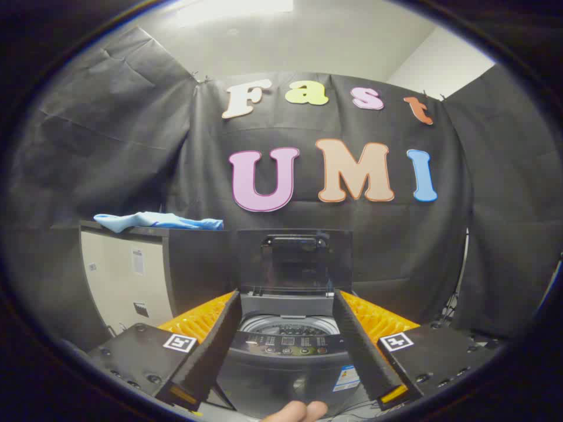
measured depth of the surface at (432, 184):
700 mm.
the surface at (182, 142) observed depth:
815 mm.
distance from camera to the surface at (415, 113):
744 mm.
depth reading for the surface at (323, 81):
830 mm.
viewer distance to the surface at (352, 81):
811 mm.
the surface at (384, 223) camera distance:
718 mm.
